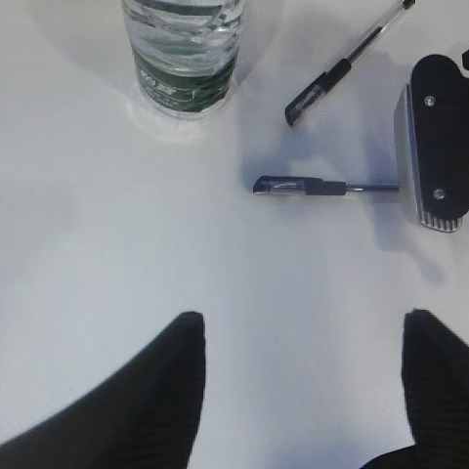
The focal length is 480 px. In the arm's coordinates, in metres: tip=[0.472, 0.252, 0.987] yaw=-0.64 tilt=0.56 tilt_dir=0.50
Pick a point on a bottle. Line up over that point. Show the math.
Bottle: at (184, 54)
Spot straight below the gripper: (220, 306)
Gap right in the picture ≈ -0.033 m
Gap up in the picture ≈ 0.129 m
Picture right, in the arm's axes = (cos(yaw), sin(yaw)) = (cos(-0.64), sin(-0.64)) = (0.802, -0.597)
Picture up, in the arm's axes = (-sin(yaw), cos(yaw)) = (0.597, 0.802)
Move = gap right × picture right + gap up × picture up = -0.033 × (0.802, -0.597) + 0.129 × (0.597, 0.802) = (0.051, 0.123) m
New position = tip + move = (0.472, 0.252) + (0.051, 0.123) = (0.523, 0.375) m
Length of the move = √(0.051² + 0.123²) = 0.133 m
Lined up to begin with (within 0.02 m)? 0.133 ≥ 0.02, so no
